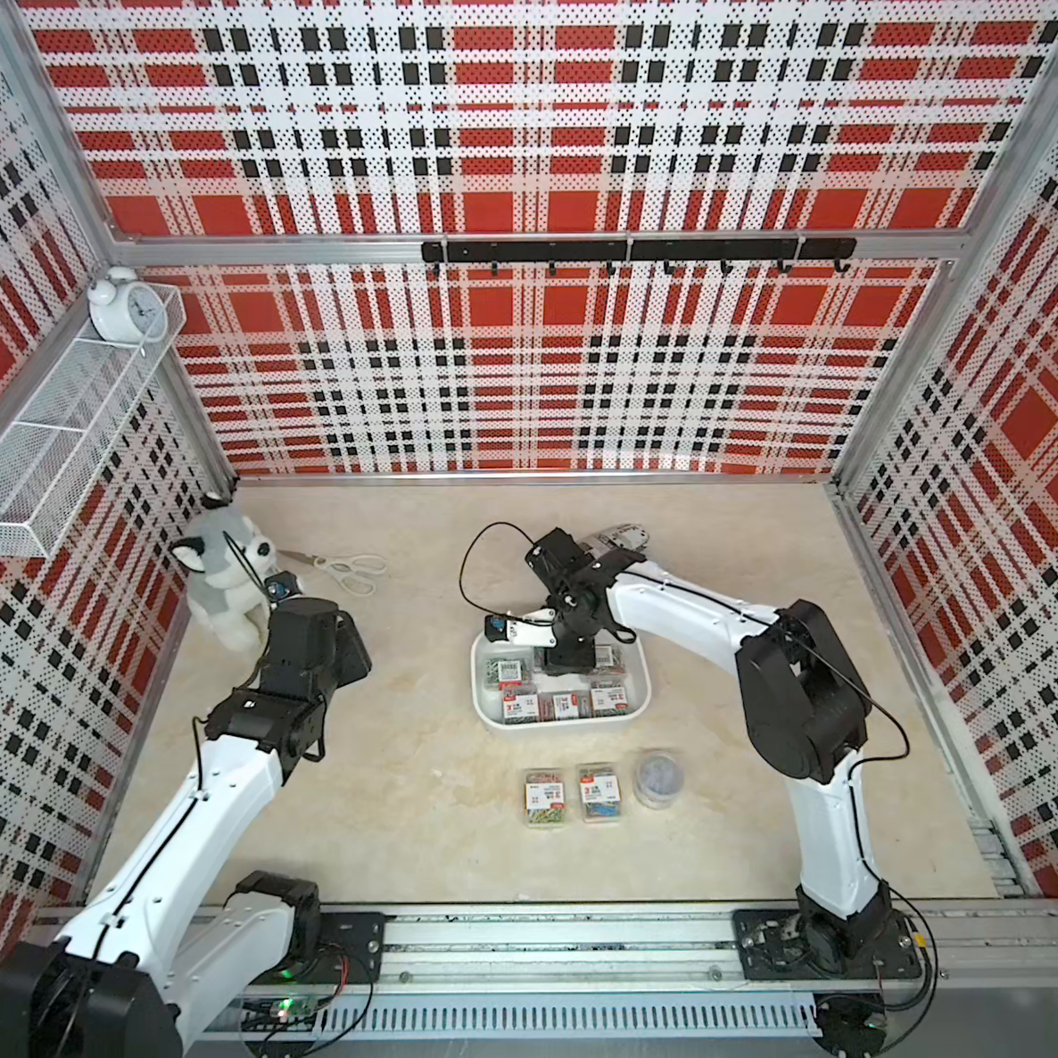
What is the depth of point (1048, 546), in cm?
81.4
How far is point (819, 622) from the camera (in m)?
0.56
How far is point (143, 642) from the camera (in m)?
1.01
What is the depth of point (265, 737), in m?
0.55
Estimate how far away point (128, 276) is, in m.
0.84
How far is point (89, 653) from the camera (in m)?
0.88
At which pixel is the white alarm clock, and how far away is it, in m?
(119, 308), 0.810 m
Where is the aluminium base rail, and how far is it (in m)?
(480, 944), 0.761 m
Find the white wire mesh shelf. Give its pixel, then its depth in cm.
(22, 500), 69.6 cm
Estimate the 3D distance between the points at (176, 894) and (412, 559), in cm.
71.6
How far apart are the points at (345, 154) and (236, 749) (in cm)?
72.9
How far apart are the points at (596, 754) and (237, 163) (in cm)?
91.6
